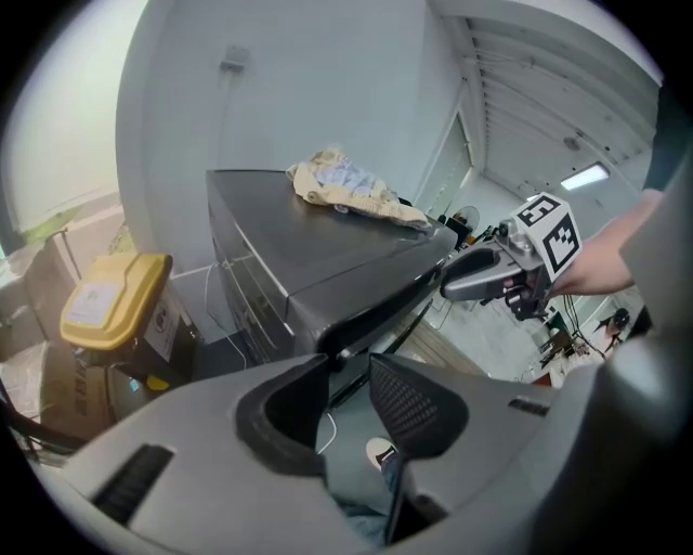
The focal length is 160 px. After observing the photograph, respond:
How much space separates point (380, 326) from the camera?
11.3 cm

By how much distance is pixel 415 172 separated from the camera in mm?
1507

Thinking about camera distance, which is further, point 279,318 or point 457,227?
point 457,227

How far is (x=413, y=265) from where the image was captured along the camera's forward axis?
18.0cm

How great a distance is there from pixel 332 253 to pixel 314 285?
4.8 centimetres

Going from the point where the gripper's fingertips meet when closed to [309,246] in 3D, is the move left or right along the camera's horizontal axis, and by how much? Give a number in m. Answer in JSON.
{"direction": "left", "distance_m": 0.044}

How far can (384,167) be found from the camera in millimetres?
1130

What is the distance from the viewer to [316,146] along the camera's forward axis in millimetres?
676

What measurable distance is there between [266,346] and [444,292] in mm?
245

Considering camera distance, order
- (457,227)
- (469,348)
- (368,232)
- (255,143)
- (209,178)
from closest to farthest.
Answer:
(368,232) < (209,178) < (255,143) < (469,348) < (457,227)

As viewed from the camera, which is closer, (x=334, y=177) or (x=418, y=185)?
(x=334, y=177)

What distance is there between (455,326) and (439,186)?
2.713m

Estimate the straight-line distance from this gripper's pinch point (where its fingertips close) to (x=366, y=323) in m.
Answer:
0.020

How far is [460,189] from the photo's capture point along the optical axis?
14.197 feet

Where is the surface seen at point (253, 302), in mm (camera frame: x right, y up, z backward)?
(-107, -31, -169)

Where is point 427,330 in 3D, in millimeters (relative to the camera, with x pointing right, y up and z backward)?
(890, -614, -1677)

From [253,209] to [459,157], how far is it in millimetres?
4285

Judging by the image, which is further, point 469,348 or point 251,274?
point 469,348

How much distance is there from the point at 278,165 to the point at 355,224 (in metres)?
0.656

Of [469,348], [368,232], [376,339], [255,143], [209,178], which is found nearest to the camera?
[376,339]

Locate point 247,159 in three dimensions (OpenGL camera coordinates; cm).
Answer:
(-40.1, 46.3, -50.7)

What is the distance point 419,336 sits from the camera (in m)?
1.573

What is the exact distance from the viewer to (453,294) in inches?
7.55

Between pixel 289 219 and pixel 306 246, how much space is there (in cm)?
6.0

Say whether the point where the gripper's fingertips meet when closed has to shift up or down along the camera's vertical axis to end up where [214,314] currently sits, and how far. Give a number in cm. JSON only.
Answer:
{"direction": "down", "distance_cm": 12.7}

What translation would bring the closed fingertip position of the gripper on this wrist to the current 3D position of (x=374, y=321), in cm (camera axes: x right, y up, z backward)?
(1.1, 2.0, -0.7)

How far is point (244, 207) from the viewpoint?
172 millimetres
